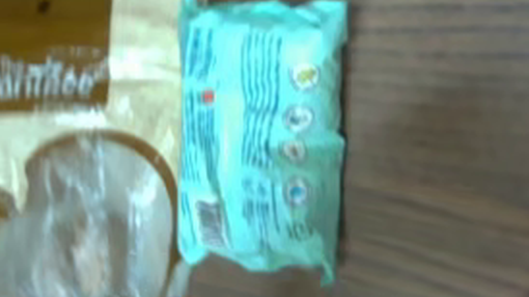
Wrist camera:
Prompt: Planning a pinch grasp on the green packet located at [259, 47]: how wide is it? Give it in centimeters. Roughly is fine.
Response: 7 centimeters

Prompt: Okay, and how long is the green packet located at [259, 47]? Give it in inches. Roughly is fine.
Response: 5 inches

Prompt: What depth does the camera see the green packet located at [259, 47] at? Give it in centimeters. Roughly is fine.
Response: 25 centimeters

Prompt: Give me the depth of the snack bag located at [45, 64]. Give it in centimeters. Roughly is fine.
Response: 29 centimeters

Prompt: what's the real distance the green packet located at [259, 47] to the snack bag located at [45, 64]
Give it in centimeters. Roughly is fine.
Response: 10 centimeters

